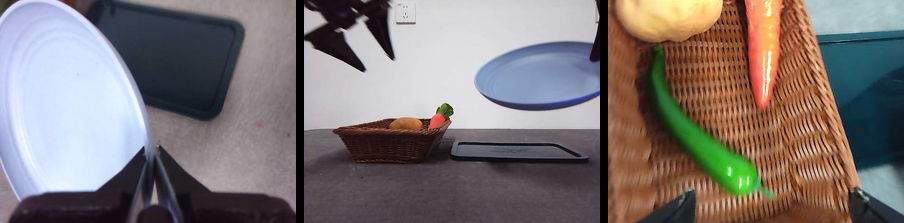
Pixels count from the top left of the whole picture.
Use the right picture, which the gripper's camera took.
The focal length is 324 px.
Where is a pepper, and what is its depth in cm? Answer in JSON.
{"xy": [698, 141], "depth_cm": 27.4}
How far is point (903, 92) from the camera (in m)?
0.399
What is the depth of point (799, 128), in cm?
31.4
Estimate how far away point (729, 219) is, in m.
0.289
